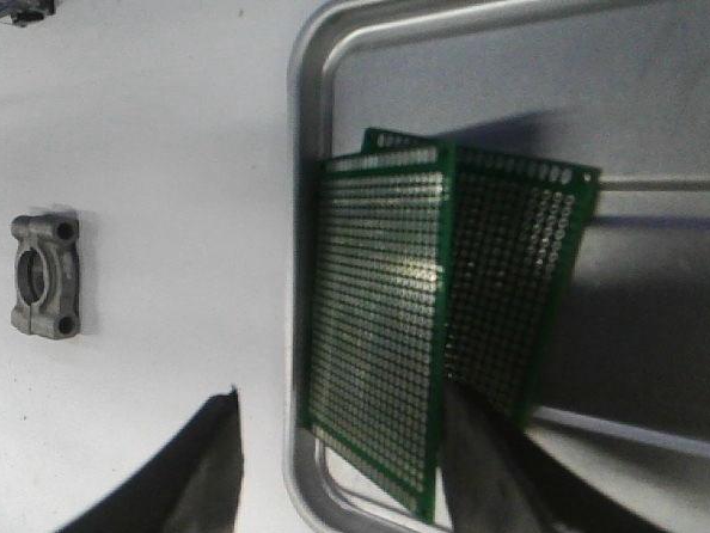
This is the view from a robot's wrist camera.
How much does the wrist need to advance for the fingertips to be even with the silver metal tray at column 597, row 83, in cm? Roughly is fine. About 3cm along the axis.
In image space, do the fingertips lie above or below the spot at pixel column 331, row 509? The fingertips appear above the spot at pixel column 331, row 509 in the picture.
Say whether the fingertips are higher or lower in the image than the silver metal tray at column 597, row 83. In the image, the fingertips appear lower than the silver metal tray at column 597, row 83.
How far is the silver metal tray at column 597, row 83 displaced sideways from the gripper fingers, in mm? That's 52mm to the right.
